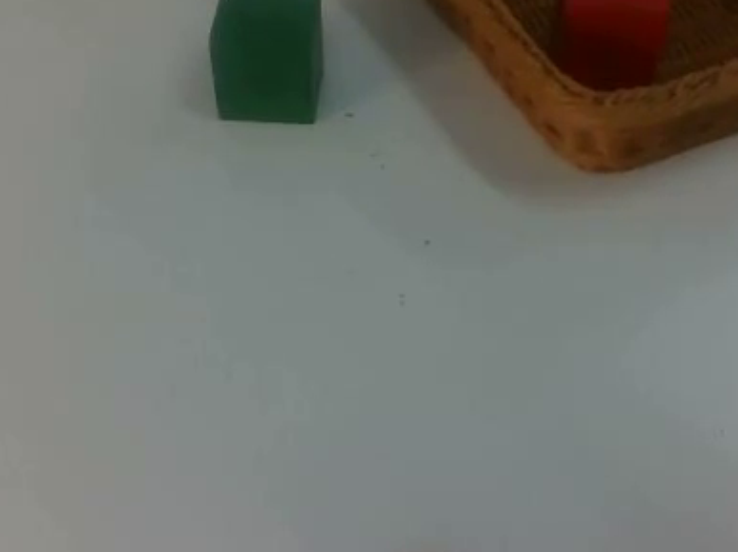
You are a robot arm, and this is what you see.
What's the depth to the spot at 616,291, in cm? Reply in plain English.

Along the camera's viewing axis, the spot at 616,291 is 52.3 centimeters out.

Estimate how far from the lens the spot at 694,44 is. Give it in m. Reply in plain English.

Along the camera's viewing axis, the spot at 694,44 is 0.624 meters out.

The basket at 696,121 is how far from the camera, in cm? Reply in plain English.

The depth of the basket at 696,121 is 55.5 centimeters.

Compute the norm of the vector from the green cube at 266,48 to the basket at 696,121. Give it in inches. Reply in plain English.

The segment joining the green cube at 266,48 and the basket at 696,121 has a length of 8.1 inches.

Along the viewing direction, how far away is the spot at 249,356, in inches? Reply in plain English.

The spot at 249,356 appears at a camera distance of 19.6 inches.

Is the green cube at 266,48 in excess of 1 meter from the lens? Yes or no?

No

